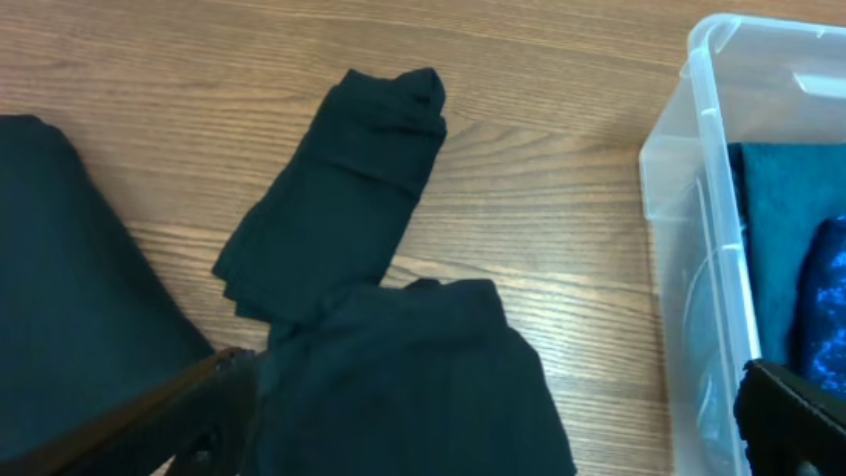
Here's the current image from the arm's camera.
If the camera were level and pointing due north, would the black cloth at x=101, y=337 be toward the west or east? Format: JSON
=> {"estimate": "west"}
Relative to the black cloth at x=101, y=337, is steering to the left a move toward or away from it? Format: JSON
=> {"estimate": "toward"}
